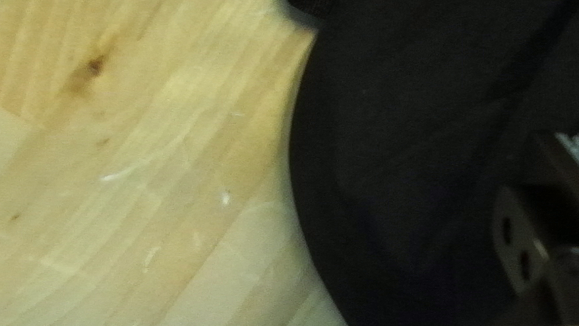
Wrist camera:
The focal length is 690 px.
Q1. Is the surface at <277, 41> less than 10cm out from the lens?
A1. No

